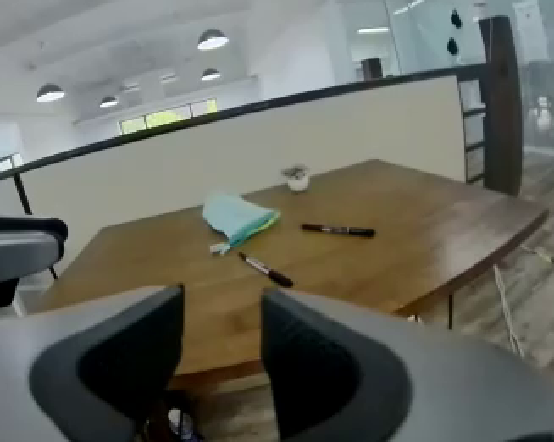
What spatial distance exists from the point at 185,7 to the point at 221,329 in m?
4.77

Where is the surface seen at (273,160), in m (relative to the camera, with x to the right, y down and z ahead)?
(-0.008, -0.197, 0.822)

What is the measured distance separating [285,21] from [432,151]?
365.3 centimetres

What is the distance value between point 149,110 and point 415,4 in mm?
5157

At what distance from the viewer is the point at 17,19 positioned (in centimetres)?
173.2

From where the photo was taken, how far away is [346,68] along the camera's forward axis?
3208 mm

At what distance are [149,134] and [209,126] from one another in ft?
0.63

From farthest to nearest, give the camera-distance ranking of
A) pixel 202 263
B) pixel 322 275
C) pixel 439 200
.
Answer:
pixel 439 200 > pixel 202 263 > pixel 322 275

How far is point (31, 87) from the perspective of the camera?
9.465 feet

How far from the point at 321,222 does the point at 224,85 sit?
4856 millimetres

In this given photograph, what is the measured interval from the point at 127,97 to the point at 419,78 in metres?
4.99

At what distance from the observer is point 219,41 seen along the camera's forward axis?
3397mm

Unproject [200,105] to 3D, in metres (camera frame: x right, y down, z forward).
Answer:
(-1.468, -2.260, 4.516)

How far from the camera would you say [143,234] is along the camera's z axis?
2.137ft

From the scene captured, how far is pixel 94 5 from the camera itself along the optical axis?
2.29m

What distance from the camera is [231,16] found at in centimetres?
371.3

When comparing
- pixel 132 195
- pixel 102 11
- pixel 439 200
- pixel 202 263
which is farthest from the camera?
pixel 102 11

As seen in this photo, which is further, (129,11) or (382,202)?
(129,11)

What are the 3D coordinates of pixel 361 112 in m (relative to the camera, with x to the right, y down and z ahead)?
(0.313, -0.369, 0.853)

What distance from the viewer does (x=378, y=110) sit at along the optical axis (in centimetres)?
87.0

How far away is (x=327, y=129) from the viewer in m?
0.84

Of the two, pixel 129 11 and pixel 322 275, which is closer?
pixel 322 275

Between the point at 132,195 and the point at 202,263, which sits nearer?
the point at 202,263
